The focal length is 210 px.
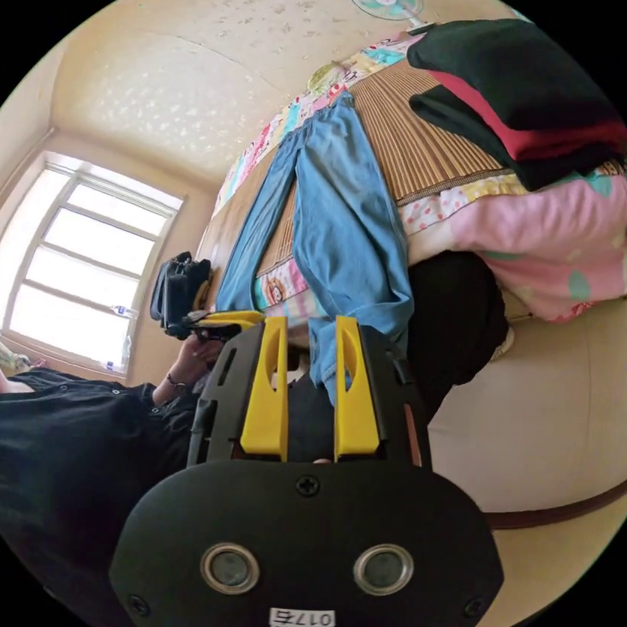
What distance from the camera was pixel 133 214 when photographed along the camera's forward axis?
61.13 inches

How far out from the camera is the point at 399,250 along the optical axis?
9.46 inches

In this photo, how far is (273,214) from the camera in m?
0.56

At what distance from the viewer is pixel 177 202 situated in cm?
176.3

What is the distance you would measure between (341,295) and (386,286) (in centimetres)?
7.6

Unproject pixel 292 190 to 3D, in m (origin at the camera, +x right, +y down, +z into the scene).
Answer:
(-0.060, -0.359, 0.557)

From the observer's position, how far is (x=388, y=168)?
12.11 inches

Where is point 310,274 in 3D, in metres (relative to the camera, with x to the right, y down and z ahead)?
(-0.006, -0.070, 0.380)

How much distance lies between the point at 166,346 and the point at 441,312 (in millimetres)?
1958

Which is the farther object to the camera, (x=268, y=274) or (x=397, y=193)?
(x=268, y=274)

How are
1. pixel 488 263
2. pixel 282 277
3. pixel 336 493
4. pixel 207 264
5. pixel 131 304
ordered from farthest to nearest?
pixel 131 304 > pixel 207 264 > pixel 282 277 > pixel 488 263 > pixel 336 493

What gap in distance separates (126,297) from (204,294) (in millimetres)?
1355

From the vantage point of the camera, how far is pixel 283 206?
55.0 cm

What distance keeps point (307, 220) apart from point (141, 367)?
1805mm

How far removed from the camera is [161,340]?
4.991 feet

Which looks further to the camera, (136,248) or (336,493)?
(136,248)

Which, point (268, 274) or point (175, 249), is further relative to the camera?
point (175, 249)

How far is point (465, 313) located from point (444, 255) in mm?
74

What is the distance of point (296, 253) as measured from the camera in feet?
1.31

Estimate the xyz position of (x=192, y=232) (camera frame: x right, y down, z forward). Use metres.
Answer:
(-1.184, -0.815, 1.799)

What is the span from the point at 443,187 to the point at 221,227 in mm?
1128

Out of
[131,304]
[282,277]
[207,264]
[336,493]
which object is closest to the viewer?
[336,493]

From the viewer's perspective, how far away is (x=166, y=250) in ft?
5.33
